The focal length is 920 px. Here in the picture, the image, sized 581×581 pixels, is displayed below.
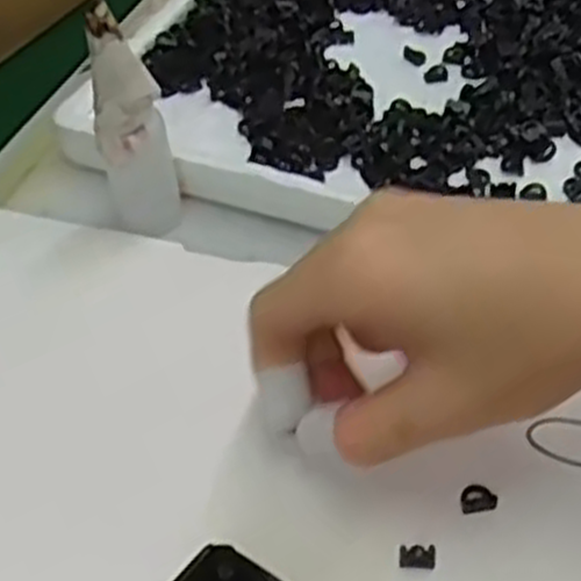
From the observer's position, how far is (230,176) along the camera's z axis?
1.170 feet

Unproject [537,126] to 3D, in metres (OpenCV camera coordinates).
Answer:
(0.100, -0.067, 0.369)

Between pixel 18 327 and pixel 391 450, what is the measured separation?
0.160 meters

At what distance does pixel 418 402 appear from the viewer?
0.754ft

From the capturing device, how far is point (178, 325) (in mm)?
342

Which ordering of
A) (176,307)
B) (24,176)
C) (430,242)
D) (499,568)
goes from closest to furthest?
(430,242) → (499,568) → (176,307) → (24,176)

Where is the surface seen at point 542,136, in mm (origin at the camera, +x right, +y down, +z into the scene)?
(100, -61, 363)

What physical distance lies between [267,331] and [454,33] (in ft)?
0.758

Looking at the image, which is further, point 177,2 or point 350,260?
point 177,2

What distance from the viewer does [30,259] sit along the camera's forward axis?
352 mm

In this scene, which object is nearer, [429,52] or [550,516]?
[550,516]

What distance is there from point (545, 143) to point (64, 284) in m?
0.194

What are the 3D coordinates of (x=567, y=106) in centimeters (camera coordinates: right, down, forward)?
(11.5, -7.7, 37.8)

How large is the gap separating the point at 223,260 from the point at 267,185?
3.3 centimetres

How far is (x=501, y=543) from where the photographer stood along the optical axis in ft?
0.849

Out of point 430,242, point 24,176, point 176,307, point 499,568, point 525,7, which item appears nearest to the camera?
point 430,242

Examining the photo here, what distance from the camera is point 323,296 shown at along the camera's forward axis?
0.235 m

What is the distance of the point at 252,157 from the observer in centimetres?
36.0

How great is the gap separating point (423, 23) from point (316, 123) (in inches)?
3.81

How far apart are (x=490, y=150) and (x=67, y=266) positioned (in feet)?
0.560

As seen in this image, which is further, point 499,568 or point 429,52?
point 429,52

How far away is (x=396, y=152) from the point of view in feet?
1.190

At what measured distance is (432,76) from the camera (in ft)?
1.326
